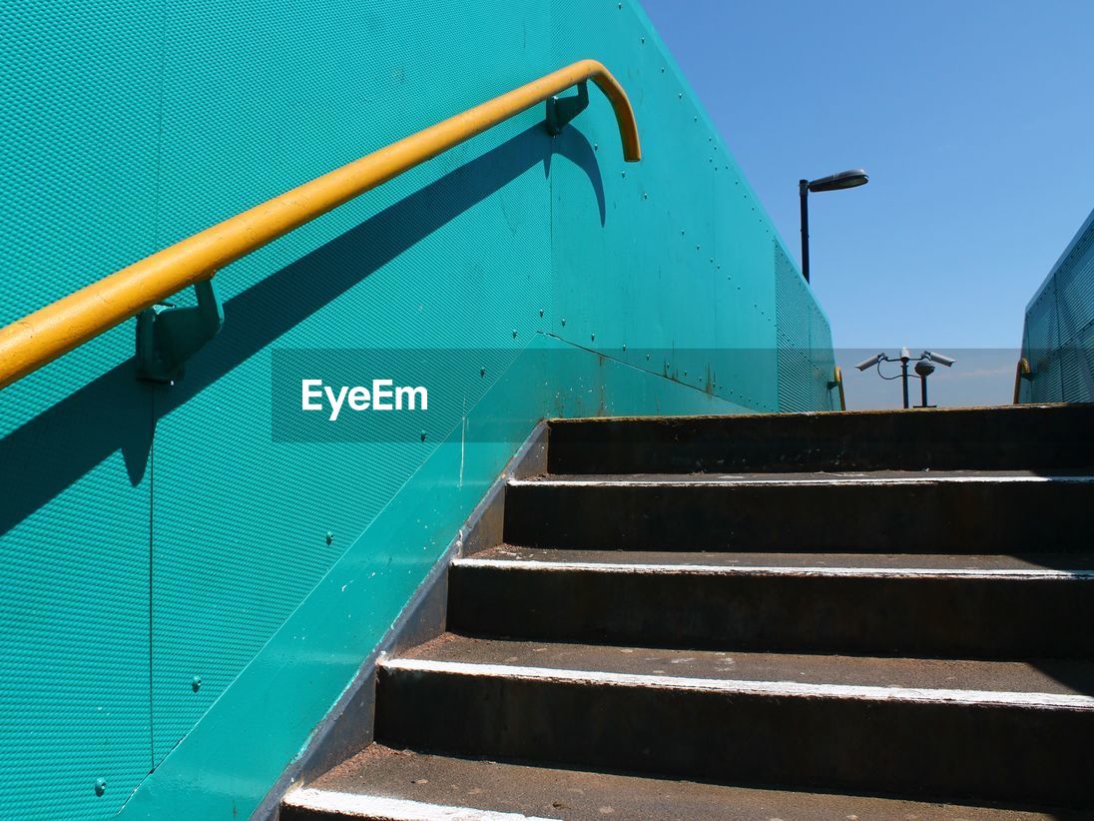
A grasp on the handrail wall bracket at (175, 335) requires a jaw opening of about 0.07 meters.
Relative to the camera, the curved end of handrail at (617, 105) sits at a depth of 2.49 meters.
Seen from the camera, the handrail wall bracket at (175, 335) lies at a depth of 1.30 meters.
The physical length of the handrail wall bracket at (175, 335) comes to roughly 0.12 meters.
